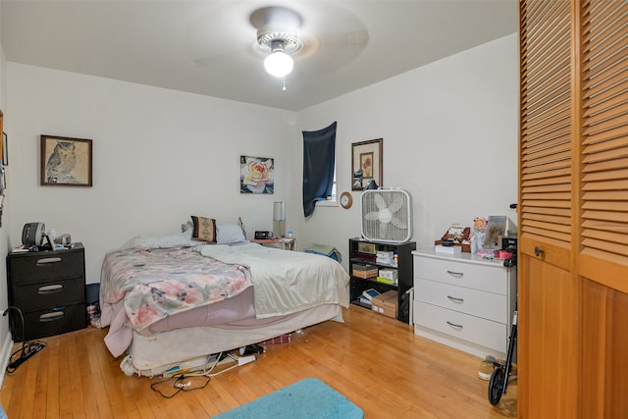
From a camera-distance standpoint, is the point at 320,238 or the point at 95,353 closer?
the point at 95,353

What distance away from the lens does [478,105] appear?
2943 mm

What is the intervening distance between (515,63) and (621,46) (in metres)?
2.22

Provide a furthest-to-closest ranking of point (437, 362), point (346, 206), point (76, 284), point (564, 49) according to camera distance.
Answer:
point (346, 206) > point (76, 284) > point (437, 362) > point (564, 49)

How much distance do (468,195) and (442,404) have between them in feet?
5.90

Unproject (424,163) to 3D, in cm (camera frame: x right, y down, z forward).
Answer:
(113, -47, 339)

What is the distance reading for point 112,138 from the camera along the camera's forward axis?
3.64 m

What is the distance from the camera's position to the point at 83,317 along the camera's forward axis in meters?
3.08

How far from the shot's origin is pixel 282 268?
2666 millimetres

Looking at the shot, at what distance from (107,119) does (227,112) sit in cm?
141

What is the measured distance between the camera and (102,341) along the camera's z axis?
2.84 meters

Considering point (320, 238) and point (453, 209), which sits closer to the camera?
point (453, 209)

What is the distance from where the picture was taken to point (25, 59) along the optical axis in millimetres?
3074

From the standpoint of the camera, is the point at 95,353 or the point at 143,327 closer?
the point at 143,327

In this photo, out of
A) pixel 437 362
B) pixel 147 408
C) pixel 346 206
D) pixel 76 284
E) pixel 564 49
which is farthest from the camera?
pixel 346 206

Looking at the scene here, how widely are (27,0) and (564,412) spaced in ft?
11.5

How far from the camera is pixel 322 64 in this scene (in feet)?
10.6

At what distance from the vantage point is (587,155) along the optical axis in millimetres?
922

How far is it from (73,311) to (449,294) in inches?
131

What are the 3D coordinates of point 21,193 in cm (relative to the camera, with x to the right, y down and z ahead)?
(-282, -15, 319)

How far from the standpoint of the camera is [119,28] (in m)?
2.53

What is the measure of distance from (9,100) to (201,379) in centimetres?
317

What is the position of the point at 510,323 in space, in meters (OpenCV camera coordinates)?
(1.40, 0.81, 2.36)
